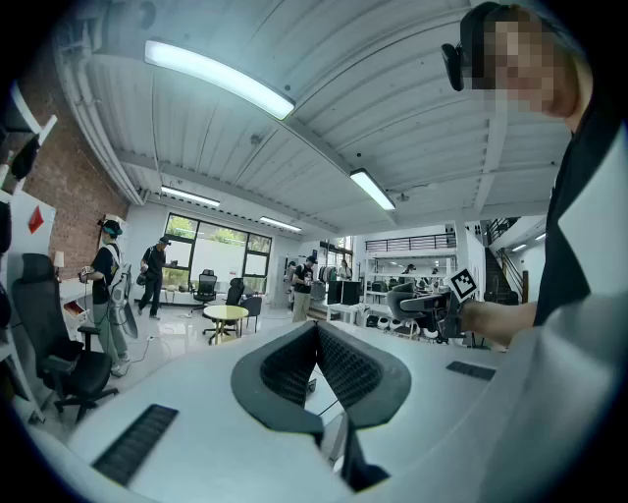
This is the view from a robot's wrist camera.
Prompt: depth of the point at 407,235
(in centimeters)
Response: 596.1 cm

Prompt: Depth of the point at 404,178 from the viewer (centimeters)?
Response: 216.3 cm

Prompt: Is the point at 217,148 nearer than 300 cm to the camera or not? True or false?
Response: true

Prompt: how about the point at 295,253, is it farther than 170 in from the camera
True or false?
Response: true

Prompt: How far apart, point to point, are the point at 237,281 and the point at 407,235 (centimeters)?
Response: 661.7 cm

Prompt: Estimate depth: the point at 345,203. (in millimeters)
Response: 3291 mm

